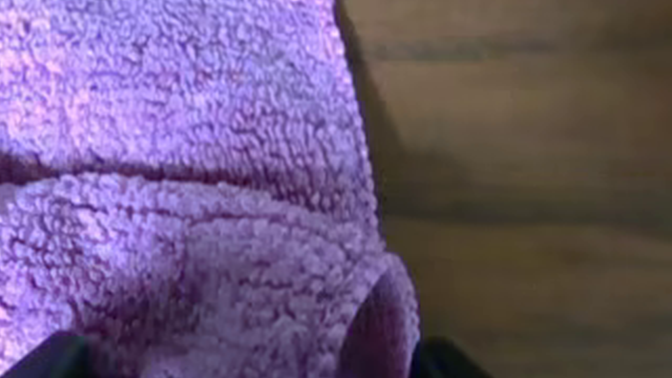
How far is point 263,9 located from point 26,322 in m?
0.065

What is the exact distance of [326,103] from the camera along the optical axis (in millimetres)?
114

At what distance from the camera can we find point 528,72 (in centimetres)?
12.4

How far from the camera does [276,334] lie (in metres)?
0.090

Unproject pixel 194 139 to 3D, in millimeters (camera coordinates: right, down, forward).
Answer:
(-24, -8, 111)

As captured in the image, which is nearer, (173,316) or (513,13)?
(173,316)

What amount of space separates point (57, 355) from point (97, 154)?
40mm

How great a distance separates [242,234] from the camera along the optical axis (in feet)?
0.312

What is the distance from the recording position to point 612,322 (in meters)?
0.117

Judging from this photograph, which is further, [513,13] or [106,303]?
[513,13]

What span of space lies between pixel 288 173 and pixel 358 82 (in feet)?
0.082

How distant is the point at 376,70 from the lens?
0.125m

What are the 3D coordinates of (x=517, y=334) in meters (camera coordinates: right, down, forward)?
(0.029, 0.023, 0.117)

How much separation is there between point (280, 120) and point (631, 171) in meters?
0.060

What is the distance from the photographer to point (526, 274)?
119 mm

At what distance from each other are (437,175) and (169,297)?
0.172ft

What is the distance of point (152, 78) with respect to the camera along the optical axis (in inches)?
4.44

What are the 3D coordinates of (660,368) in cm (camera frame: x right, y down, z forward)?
(5.0, 2.8, 11.6)

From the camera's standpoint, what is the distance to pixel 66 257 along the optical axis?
3.68 inches

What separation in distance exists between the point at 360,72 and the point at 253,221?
0.042 meters

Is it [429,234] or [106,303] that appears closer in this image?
[106,303]
